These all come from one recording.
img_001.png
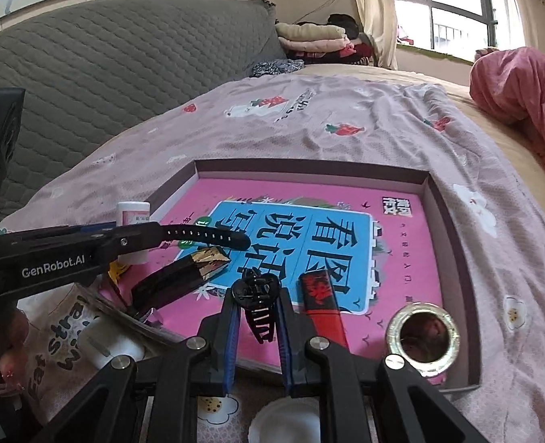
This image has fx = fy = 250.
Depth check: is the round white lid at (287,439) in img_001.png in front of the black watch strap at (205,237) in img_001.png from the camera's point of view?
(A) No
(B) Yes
(B) Yes

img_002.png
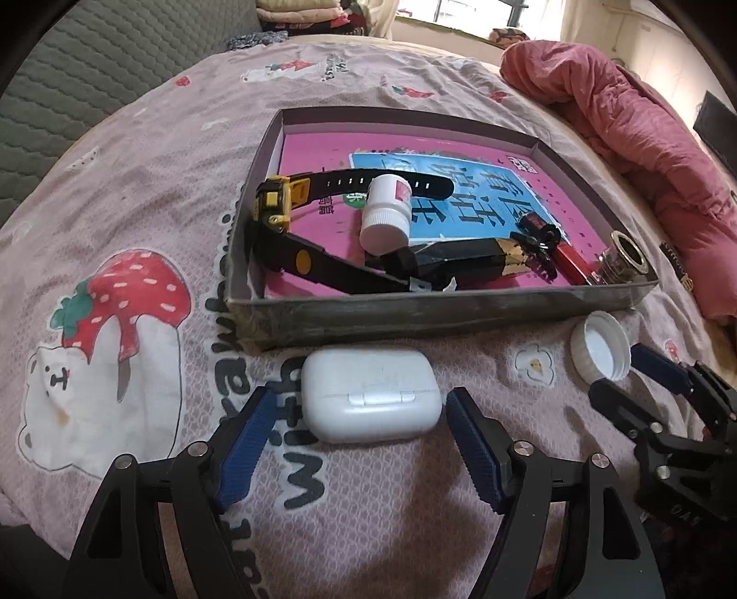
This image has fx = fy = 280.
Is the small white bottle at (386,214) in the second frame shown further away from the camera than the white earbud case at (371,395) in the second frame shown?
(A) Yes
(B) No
(A) Yes

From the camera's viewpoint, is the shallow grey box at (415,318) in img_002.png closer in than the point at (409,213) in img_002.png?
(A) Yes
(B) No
(A) Yes

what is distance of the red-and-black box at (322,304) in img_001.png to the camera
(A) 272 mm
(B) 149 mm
(B) 149 mm

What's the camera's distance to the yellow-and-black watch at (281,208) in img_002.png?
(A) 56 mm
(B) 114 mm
(B) 114 mm

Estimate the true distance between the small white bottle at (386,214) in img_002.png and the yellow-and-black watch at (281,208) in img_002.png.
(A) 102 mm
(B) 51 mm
(B) 51 mm

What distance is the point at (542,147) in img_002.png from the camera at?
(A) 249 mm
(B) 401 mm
(A) 249 mm

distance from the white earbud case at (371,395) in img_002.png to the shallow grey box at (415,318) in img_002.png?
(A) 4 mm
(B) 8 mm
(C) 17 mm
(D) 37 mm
(D) 37 mm

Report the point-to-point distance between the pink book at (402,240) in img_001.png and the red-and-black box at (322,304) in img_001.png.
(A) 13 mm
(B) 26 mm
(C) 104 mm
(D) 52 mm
(C) 104 mm

